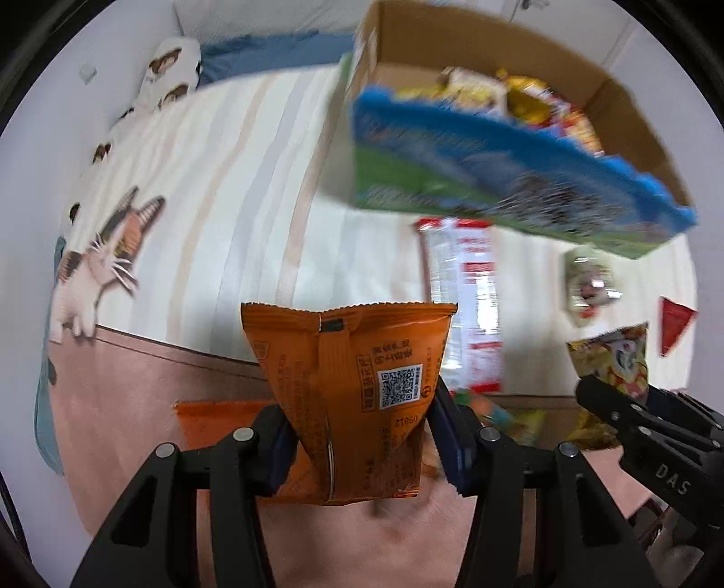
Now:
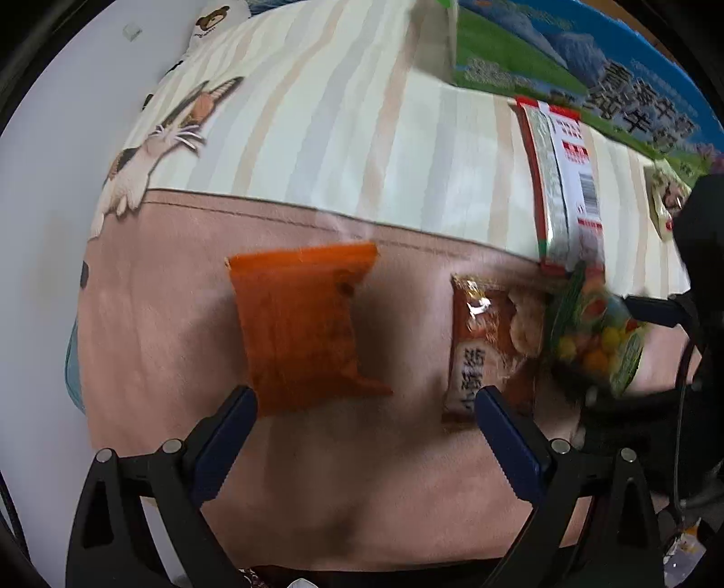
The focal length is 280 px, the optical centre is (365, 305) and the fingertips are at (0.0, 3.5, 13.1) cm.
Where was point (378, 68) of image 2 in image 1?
[286, 191]
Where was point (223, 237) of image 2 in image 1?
[166, 381]
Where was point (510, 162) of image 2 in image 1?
[403, 295]
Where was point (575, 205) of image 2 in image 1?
[469, 330]
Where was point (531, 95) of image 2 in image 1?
[437, 210]
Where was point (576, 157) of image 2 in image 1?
[477, 276]
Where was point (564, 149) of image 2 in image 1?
[463, 272]
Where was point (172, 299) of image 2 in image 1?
[135, 424]
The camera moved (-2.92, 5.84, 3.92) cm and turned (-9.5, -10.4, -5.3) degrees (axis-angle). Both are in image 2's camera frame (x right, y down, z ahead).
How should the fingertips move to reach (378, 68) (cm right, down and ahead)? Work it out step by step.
Match in image 1: (286, 191)
Lens distortion: too large to triangulate
Depth ≈ 15.6 cm
Right of the camera ≈ 1.0 cm
Down from the camera ≈ -18.2 cm
From the fingertips = (right, down, depth) − fingertips = (1.0, -18.2, 15.6) − (0.0, 3.5, 13.1) = (1.0, -21.7, 2.5) cm
Between the fingers? no
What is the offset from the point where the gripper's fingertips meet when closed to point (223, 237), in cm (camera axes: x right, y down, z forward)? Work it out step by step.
Match in image 1: (166, 381)
Lens distortion: too large to triangulate
Depth ≈ 16.4 cm
Right of the camera ≈ -9.3 cm
Down from the camera ≈ -4.5 cm
From the fingertips = (right, down, depth) − fingertips = (-9.3, -4.5, 16.4) − (0.0, 3.5, 13.1) = (-9.3, -8.0, 3.3) cm
Between the fingers? no
